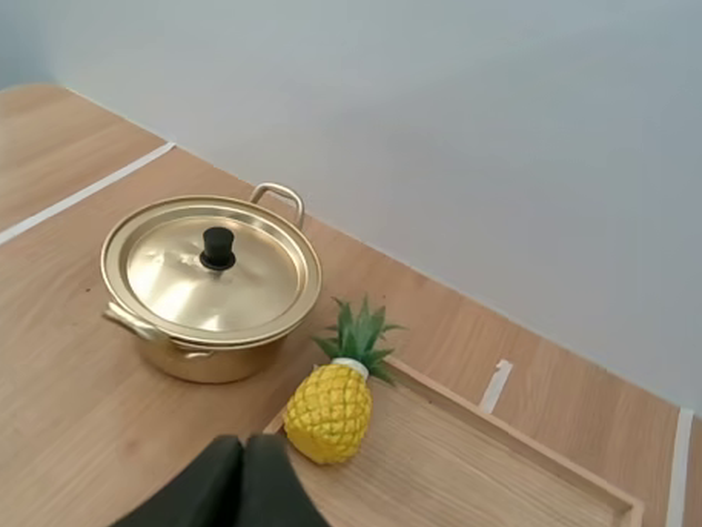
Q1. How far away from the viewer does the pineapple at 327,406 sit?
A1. 39.2 centimeters

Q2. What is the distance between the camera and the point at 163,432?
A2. 42.1 centimeters

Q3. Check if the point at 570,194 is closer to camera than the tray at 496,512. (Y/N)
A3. N

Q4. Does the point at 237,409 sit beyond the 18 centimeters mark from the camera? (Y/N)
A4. Y

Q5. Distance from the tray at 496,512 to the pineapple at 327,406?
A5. 15.1 centimeters

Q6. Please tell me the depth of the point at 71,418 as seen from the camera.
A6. 41.1 centimeters

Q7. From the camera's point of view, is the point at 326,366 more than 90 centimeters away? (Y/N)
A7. N

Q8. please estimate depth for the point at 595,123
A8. 47.6 centimeters

